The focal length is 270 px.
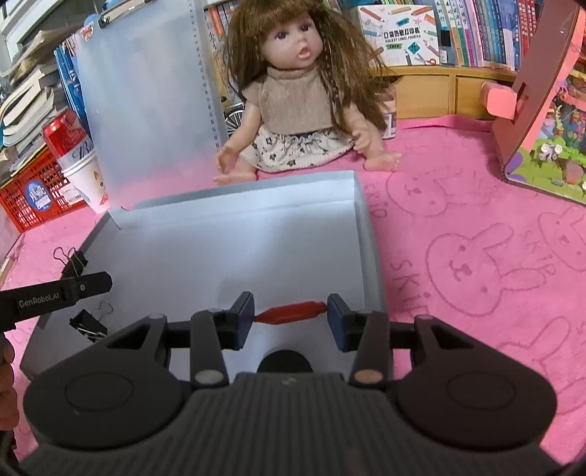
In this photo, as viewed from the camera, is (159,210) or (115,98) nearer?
(159,210)

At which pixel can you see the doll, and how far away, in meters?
(293, 98), 0.285 meters

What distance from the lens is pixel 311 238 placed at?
8.88 inches

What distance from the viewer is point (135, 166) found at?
344mm

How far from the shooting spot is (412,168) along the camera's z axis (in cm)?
28.0

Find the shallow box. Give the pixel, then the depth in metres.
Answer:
[366,219], 0.191 metres

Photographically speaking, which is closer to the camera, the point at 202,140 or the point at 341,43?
the point at 341,43

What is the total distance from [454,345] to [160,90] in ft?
1.288

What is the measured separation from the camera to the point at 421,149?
307 millimetres

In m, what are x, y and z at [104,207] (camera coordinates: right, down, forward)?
(-0.304, -0.043, 0.372)

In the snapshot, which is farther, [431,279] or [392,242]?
[392,242]

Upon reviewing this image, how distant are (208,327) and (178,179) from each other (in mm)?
313

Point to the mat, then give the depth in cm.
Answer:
(476, 227), 20.0 cm

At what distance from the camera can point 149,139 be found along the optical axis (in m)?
0.329

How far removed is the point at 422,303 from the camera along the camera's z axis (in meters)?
0.166

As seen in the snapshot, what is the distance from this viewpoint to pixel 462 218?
212mm

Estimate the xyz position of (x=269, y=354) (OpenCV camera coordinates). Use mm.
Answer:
(-13, 73, 153)

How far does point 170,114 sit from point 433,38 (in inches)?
15.32

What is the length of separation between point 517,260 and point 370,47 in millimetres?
276

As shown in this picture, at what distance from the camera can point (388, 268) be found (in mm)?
193
